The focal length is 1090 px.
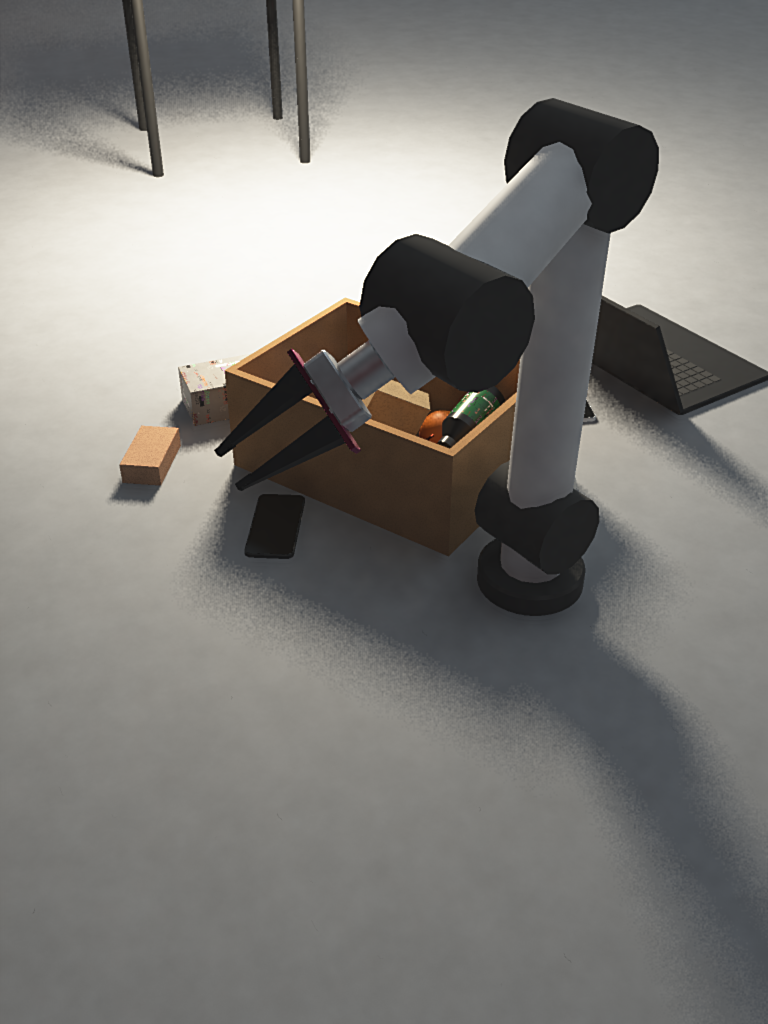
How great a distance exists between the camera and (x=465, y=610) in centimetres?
144.4

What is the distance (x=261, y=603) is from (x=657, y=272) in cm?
128.0

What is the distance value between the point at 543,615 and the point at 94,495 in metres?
0.705

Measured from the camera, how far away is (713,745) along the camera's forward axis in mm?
1258

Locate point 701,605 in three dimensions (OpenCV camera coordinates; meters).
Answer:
(0.423, 0.125, 1.452)

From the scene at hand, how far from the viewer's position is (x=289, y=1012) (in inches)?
39.49

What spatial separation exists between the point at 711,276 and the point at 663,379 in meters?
0.606

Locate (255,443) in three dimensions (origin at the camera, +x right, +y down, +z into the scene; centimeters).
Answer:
(-19.6, -10.4, 166.1)

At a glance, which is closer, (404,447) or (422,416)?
(404,447)

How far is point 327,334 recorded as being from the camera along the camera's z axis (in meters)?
1.787

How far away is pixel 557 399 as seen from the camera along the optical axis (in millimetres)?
1272

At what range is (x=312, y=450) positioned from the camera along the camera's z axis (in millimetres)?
1009

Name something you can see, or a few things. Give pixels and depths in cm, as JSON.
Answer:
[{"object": "laptop", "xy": [649, 365], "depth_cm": 179.0}, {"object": "box", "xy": [398, 407], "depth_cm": 164.6}]

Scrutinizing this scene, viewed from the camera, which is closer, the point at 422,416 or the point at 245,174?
the point at 422,416

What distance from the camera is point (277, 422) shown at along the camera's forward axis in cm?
160.6

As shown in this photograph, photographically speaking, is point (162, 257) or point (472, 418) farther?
point (162, 257)

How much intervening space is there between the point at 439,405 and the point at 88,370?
650 millimetres

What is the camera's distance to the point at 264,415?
40.42 inches
